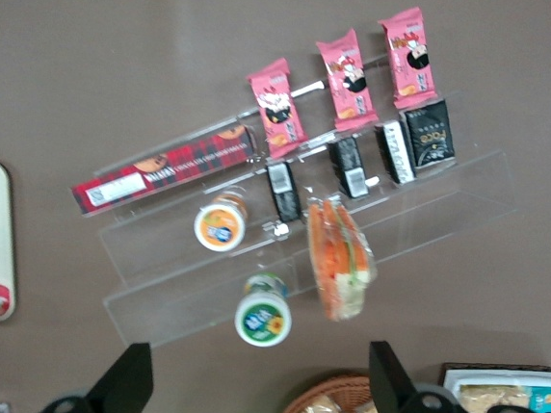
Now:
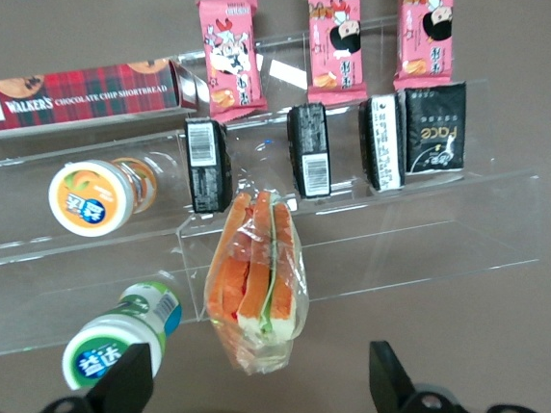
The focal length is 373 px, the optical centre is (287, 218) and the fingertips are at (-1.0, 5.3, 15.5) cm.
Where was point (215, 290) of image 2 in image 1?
[320, 263]
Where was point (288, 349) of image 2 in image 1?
[363, 297]
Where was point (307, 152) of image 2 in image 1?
[348, 169]
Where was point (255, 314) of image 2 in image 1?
[347, 271]
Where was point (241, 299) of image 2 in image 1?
[336, 266]
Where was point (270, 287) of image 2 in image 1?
[350, 255]
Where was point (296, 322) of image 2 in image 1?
[370, 273]
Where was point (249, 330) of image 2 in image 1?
[341, 285]
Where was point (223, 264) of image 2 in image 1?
[319, 248]
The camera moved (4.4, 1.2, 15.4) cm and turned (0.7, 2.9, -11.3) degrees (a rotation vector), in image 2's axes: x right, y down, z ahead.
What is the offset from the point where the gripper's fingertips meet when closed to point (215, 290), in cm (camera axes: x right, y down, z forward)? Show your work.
In image 1: (320, 263)
Lens distortion: small
With the camera's turn undone = (320, 263) rotated by (-0.7, -2.9, 11.3) degrees = (291, 271)
Disparity in x = 291 - 215 = 76 px
Pixels from centre = 291 - 287 = 4 px
Depth = (focal length * move right - pixels from centre * move ahead) / disparity = (373 * 4.4 - 4 * 15.4) / 76 = (1641.2 - 61.6) / 76 = 1579.6 / 76 = 20.8 cm
Right of the camera = (x - centre x) * depth / focal length = (215 - 287) * 20.8 / 373 = -4.0 cm
Down from the camera = (y - centre y) * depth / focal length = (290 - 218) * 20.8 / 373 = 4.0 cm
Offset = (right, down, depth) - fingertips = (-4.0, 4.0, 20.8) - (-1.0, 5.3, 15.5) = (-3.0, -1.3, 5.3) cm
Between the fingers? no
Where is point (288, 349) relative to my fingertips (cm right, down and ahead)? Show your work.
In image 1: (363, 297)
Lens distortion: small
With the camera's turn undone = (363, 297) rotated by (-0.7, -2.9, 11.3) degrees = (327, 313)
Disparity in x = 327 - 288 = 39 px
Pixels from centre = 327 - 287 = 40 px
Depth = (focal length * move right - pixels from centre * move ahead) / disparity = (373 * 4.4 - 40 * 15.4) / 39 = (1641.2 - 616) / 39 = 1025.2 / 39 = 26.3 cm
Right of the camera = (x - centre x) * depth / focal length = (288 - 287) * 26.3 / 373 = 0.1 cm
Down from the camera = (y - centre y) * depth / focal length = (349 - 218) * 26.3 / 373 = 9.2 cm
Offset = (right, down, depth) - fingertips = (0.1, 9.2, 26.3) - (-1.0, 5.3, 15.5) = (1.1, 3.9, 10.8) cm
Between the fingers? no
